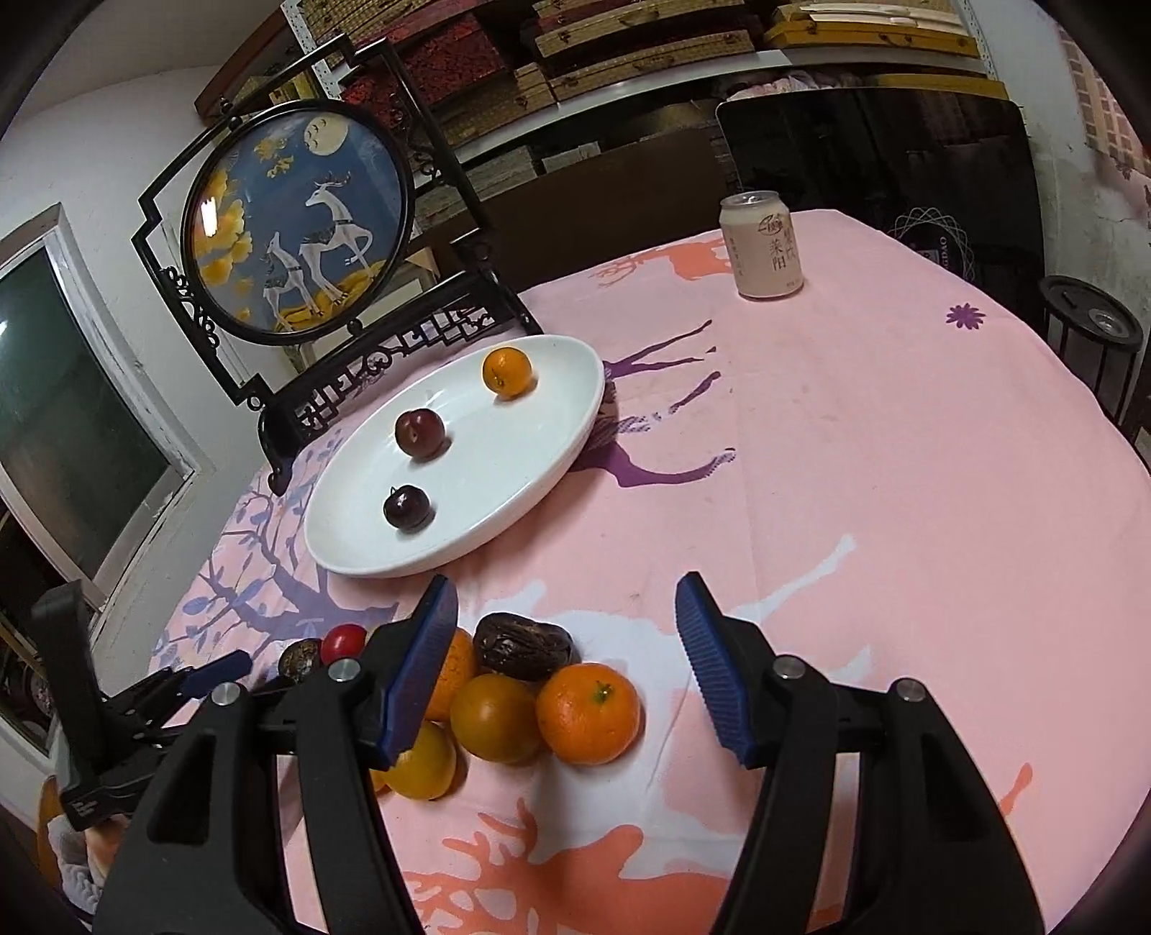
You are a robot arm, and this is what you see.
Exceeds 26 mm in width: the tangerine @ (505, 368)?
yep
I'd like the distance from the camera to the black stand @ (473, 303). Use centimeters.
Its depth is about 50.3 cm.
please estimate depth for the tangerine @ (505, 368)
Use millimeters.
That's 344 mm.
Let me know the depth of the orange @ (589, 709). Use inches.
I'd estimate 5.2 in.
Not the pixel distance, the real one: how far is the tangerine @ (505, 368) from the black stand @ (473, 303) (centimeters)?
Around 21.1 cm, point to point.
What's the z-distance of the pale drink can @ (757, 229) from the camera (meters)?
Roughly 0.298 m.
